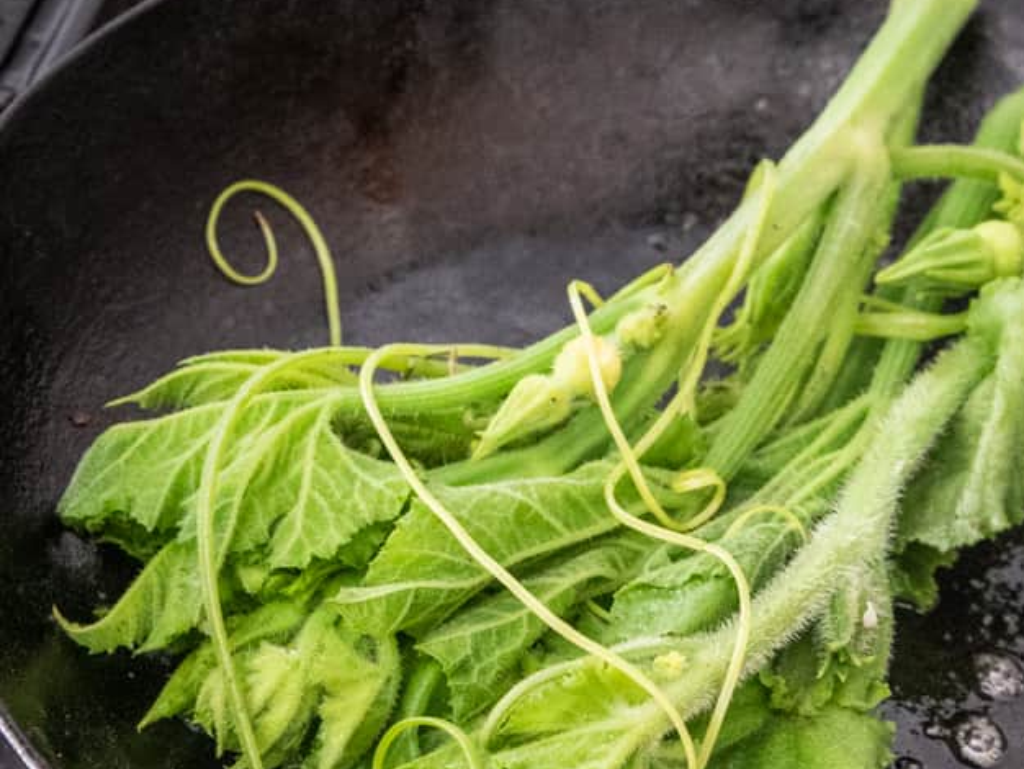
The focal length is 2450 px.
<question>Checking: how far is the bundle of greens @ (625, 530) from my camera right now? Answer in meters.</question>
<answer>about 0.451 m</answer>
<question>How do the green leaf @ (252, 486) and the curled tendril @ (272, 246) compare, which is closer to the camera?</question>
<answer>the green leaf</answer>
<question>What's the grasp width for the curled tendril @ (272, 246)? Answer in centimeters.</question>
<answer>about 2.0 cm</answer>
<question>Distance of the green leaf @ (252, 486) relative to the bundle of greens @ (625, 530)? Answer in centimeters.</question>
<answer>about 6.9 cm</answer>
